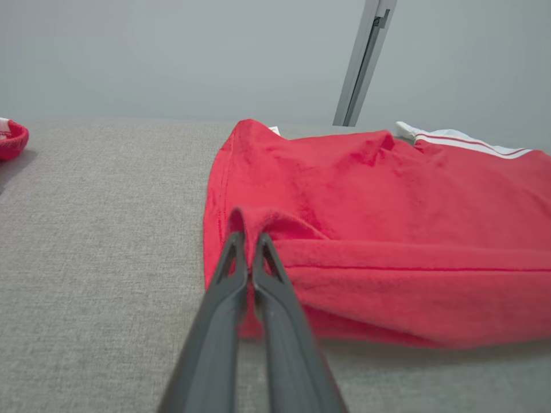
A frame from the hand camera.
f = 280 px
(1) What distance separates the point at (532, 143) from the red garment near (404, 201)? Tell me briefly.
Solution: Somewhere around 35.2 in.
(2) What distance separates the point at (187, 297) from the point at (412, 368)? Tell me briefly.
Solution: Somewhere around 5.1 in.
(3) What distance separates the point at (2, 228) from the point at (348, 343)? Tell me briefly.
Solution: Somewhere around 9.5 in.
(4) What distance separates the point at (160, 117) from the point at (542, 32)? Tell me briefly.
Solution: Somewhere around 35.9 in.
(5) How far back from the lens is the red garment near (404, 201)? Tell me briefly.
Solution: Maybe 10.1 in.
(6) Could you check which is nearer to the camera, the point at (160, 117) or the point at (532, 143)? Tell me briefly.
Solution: It looks like the point at (160, 117) is nearer.
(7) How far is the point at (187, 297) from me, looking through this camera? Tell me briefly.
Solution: Approximately 6.2 in.
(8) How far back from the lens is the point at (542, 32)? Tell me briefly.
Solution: Maybe 26.1 in.
